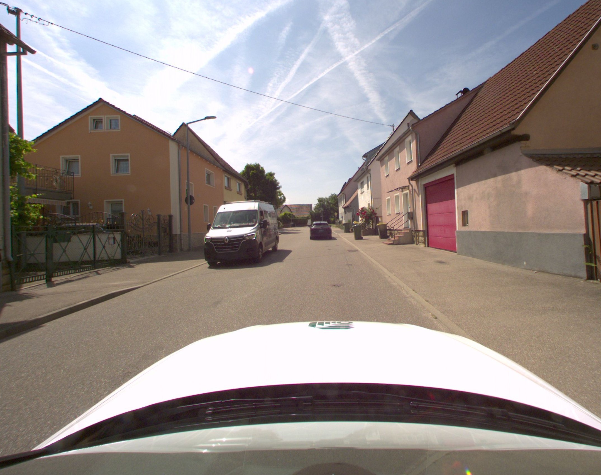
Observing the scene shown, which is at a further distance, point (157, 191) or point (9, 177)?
point (157, 191)

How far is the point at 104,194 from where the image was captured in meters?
16.0

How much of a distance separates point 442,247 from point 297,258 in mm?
6200

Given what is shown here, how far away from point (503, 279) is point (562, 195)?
2195 mm

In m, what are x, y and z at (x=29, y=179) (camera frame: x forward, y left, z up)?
(8.39, 7.61, 1.65)

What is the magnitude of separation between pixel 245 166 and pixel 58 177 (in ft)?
84.4

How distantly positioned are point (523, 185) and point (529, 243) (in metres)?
1.45

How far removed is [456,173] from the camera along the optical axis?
9342 millimetres

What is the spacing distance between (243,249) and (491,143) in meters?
8.81

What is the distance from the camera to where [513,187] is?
21.7ft

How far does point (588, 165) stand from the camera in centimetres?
548

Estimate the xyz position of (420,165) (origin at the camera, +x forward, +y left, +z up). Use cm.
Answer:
(1257, -591, 352)

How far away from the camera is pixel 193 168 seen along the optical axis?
18053 millimetres

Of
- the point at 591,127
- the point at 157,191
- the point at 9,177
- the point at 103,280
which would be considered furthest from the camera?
the point at 157,191

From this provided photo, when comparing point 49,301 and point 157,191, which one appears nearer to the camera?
point 49,301

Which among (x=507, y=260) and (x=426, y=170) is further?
(x=426, y=170)

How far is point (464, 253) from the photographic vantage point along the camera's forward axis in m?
9.14

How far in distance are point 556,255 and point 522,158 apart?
2.49m

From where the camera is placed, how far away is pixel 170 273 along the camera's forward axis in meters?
9.47

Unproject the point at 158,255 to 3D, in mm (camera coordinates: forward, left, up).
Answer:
(14579, 7115, -830)

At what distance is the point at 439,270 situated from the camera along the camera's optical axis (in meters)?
7.20

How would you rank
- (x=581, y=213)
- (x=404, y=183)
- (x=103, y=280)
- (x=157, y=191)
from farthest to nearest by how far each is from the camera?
(x=157, y=191) > (x=404, y=183) > (x=103, y=280) > (x=581, y=213)

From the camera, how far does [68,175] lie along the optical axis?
16.4 meters
